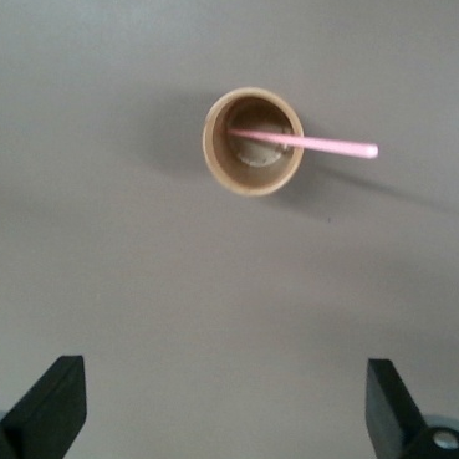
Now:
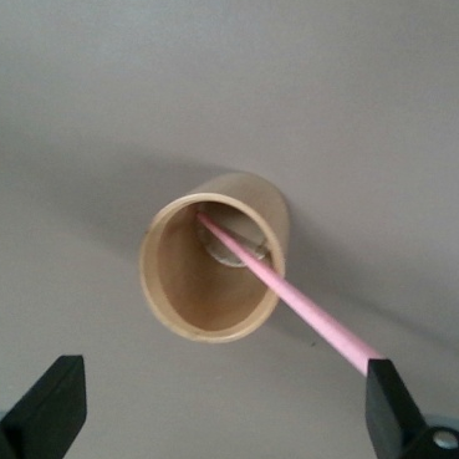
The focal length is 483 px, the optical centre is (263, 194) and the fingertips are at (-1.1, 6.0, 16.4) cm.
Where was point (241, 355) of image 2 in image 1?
[274, 238]
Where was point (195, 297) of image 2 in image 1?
[242, 177]
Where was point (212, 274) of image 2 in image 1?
[246, 169]
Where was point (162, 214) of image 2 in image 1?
[213, 110]
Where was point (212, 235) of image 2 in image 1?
[242, 140]
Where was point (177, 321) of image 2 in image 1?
[233, 185]
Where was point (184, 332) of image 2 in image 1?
[240, 190]
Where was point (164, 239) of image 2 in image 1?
[215, 133]
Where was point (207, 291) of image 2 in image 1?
[246, 175]
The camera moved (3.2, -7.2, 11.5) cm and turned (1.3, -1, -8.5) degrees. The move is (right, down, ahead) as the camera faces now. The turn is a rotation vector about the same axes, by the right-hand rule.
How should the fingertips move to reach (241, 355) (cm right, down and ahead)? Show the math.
Same point in image 1: (274, 238)
Lens distortion: small
With the camera's turn undone = (274, 238) rotated by (-1.3, 1, 8.5) degrees = (275, 251)
Parallax in y = 251 − 355 = -104 px
Pixels from centre = 251 − 194 = 57 px
Depth = (focal length × move down − pixels from centre × move ahead) ÷ parallax = (483 × (-7.2) − 57 × 11.5) ÷ (-104) = (-3477.6 − 655.5) ÷ (-104) = -4133.1 ÷ (-104) = 39.7 cm
Right of the camera = (x − centre x) × depth ÷ focal length = (241 − 263) × 39.7 ÷ 483 = -1.8 cm
Down from the camera = (y − centre y) × depth ÷ focal length = (355 − 194) × 39.7 ÷ 483 = 13.2 cm
From the fingertips = (right, down, depth) − fingertips = (-1.8, 13.2, 39.7) − (-1.1, 6.0, 16.4) = (-0.7, 7.2, 23.3) cm
If I closed now, would that point be between the fingertips? no
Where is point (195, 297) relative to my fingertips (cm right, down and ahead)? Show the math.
Same point in image 1: (242, 177)
Lens distortion: small
With the camera's turn undone = (242, 177) rotated by (-1.3, 1, 8.5) degrees = (252, 186)
Parallax in y = 186 − 297 = -111 px
Pixels from centre = 186 − 194 = -8 px
Depth = (focal length × move down − pixels from centre × move ahead) ÷ parallax = (483 × (-7.2) − (-8) × 11.5) ÷ (-111) = (-3477.6 − (-92)) ÷ (-111) = -3385.6 ÷ (-111) = 30.5 cm
Right of the camera = (x − centre x) × depth ÷ focal length = (195 − 263) × 30.5 ÷ 483 = -4.3 cm
Down from the camera = (y − centre y) × depth ÷ focal length = (297 − 194) × 30.5 ÷ 483 = 6.5 cm
From the fingertips = (right, down, depth) − fingertips = (-4.3, 6.5, 30.5) − (-1.1, 6.0, 16.4) = (-3.2, 0.5, 14.1) cm
If I closed now, would that point be between the fingertips? no
